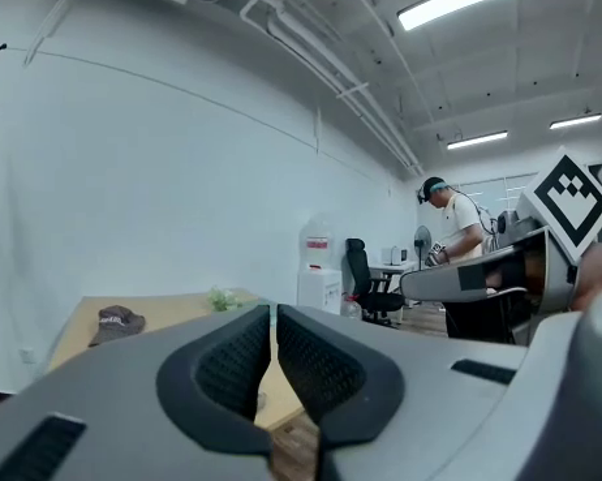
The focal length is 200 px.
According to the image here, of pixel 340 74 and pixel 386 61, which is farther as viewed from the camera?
pixel 386 61

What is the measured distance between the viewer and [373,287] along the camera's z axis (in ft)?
9.321

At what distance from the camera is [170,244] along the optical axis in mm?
1160

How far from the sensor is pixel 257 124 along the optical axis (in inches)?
65.59

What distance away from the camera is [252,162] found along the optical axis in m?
1.642

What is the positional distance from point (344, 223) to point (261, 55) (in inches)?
97.55

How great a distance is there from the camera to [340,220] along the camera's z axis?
279.4cm

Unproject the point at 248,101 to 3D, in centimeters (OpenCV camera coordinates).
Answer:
(-48.7, -133.9, 156.6)

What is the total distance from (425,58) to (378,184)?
269.6 cm

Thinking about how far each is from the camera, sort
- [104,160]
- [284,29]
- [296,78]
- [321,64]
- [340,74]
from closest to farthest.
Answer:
[104,160], [284,29], [321,64], [340,74], [296,78]

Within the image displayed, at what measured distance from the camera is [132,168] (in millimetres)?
927

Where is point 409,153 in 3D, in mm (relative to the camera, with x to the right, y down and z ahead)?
(2506, -1877, 3964)

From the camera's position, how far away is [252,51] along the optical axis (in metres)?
1.551

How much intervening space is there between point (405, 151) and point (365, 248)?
246.5 cm

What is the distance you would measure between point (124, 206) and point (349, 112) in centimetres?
371.3

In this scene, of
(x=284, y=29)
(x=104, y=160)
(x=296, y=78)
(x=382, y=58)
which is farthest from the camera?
(x=382, y=58)

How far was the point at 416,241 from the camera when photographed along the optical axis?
5.531m

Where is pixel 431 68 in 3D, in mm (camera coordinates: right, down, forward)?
(2741, -3225, 2698)

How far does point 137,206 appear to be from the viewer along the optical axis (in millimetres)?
980

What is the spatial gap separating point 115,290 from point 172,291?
0.373 meters

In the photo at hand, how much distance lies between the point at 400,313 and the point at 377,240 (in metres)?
1.405

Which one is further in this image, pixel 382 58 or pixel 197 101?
pixel 382 58

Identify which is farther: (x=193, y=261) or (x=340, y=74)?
(x=340, y=74)
